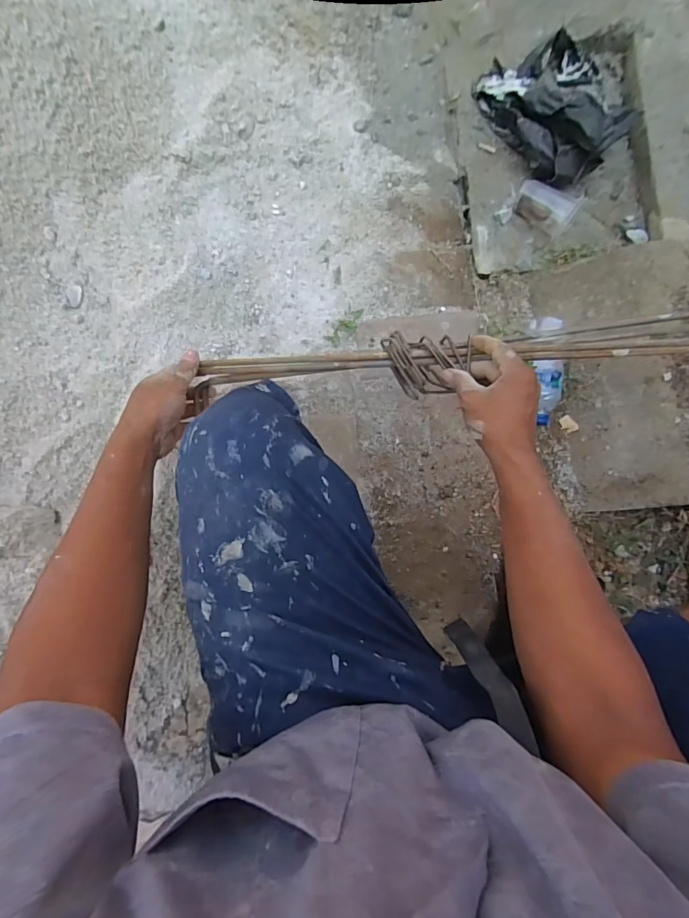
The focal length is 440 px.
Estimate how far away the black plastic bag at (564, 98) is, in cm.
68.3
